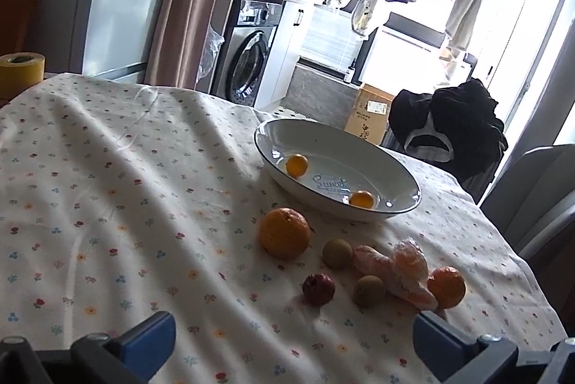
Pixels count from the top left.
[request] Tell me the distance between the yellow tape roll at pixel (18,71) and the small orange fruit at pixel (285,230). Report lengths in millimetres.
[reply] I'd say 423 mm.
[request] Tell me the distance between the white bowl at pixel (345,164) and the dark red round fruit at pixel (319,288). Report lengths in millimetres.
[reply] I'd say 254 mm.
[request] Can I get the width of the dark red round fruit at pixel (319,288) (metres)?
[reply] roughly 0.024 m
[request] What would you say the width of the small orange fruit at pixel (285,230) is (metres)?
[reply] Somewhere near 0.040 m.
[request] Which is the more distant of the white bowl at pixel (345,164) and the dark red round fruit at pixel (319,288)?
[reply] That's the white bowl.
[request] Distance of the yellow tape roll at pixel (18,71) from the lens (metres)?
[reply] Maybe 0.383 m.
